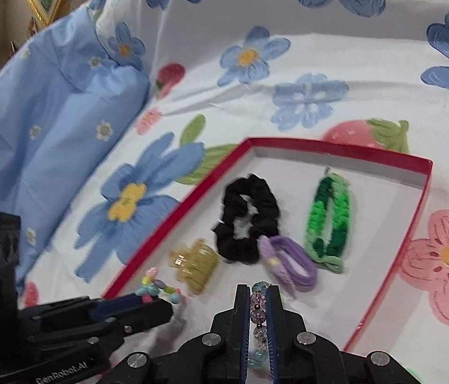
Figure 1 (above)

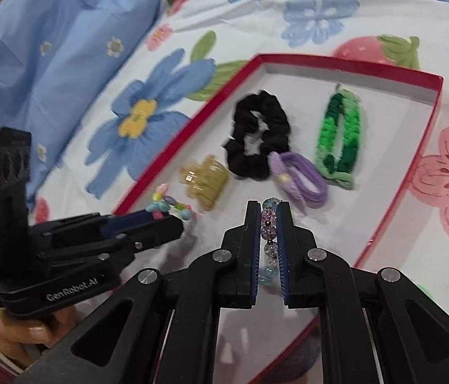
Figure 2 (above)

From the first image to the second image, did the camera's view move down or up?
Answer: Down.
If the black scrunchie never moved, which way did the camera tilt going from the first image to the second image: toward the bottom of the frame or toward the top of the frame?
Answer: Toward the bottom of the frame.
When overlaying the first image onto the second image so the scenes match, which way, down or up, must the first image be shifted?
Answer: Up.
